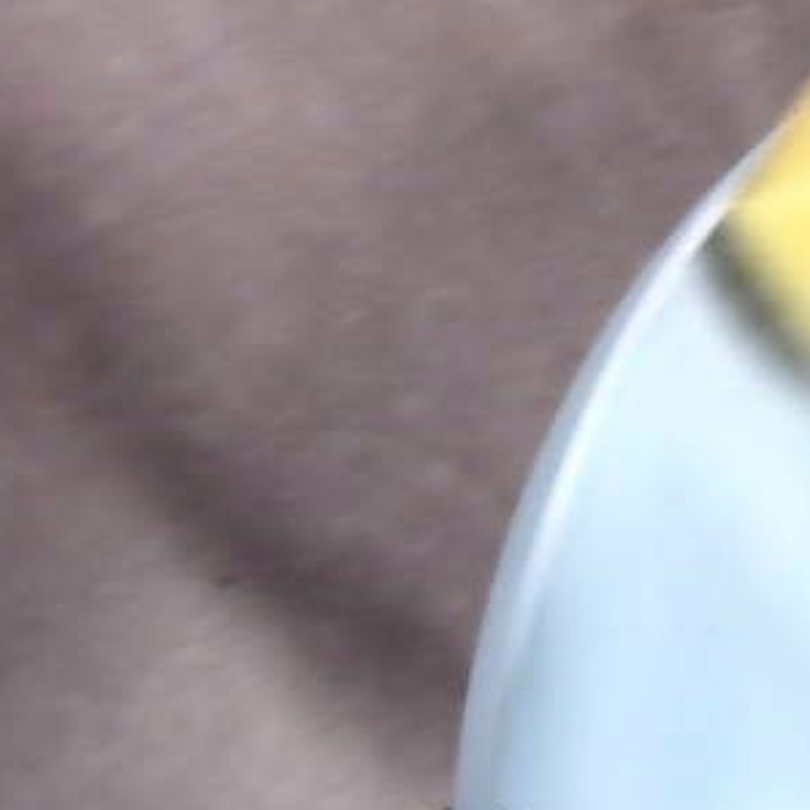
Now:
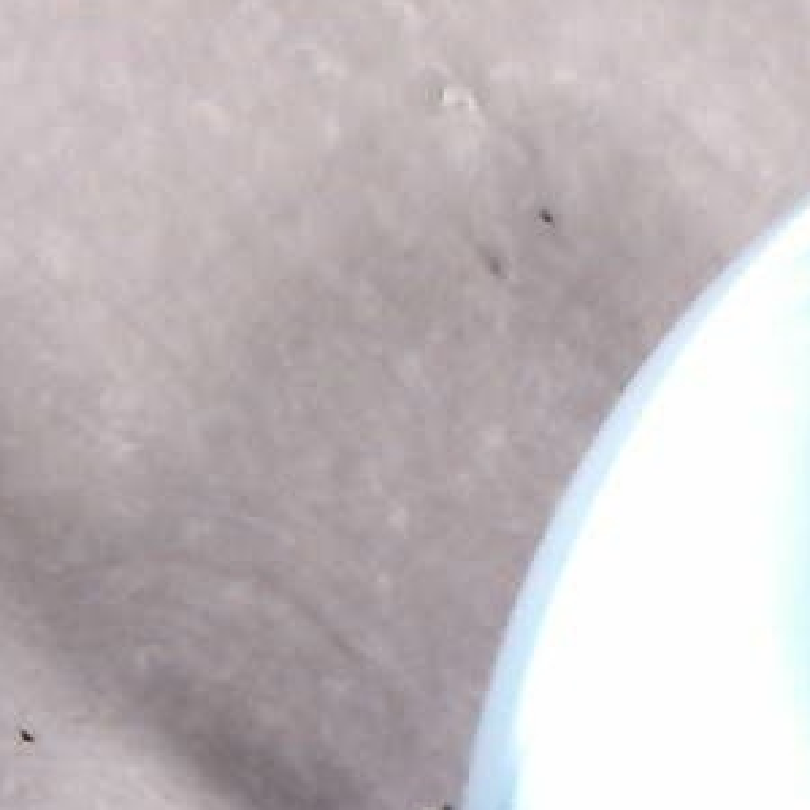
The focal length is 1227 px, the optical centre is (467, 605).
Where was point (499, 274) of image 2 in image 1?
hidden
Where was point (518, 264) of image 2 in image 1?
hidden
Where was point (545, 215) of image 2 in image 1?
out of view
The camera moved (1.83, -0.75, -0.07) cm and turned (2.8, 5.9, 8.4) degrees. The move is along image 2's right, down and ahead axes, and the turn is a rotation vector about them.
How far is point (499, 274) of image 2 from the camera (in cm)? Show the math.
Same point in image 1: hidden, so can't triangulate
Depth by eye ≈ 29.9 cm
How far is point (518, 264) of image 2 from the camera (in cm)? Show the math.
Same point in image 1: hidden, so can't triangulate
Depth by eye ≈ 30.0 cm
